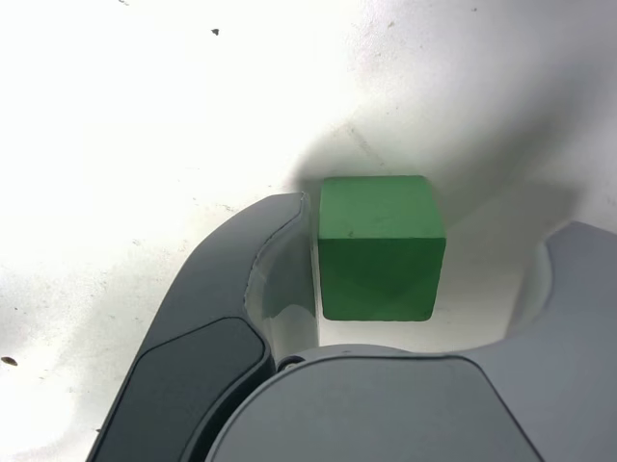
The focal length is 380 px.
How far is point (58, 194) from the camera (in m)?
0.167
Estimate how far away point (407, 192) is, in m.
0.134
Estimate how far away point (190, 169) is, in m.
0.154
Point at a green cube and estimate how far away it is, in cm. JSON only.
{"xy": [382, 235], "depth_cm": 11.2}
